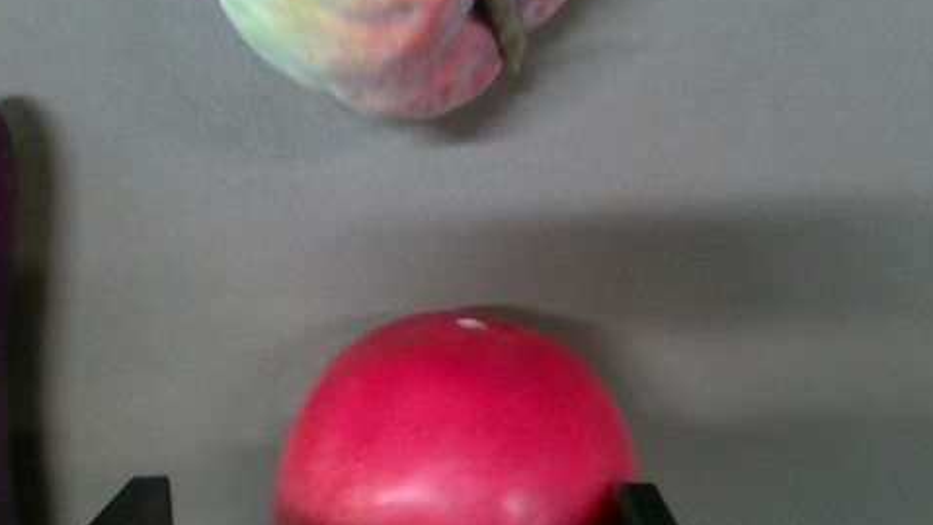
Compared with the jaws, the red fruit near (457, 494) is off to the right.
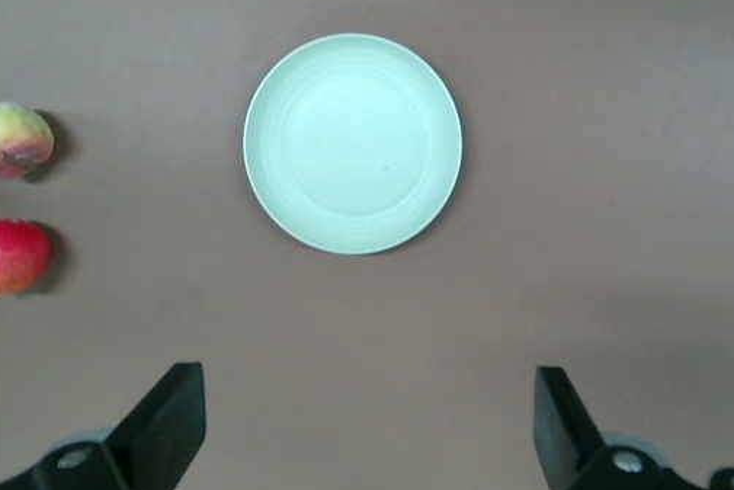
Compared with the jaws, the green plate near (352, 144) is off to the left.
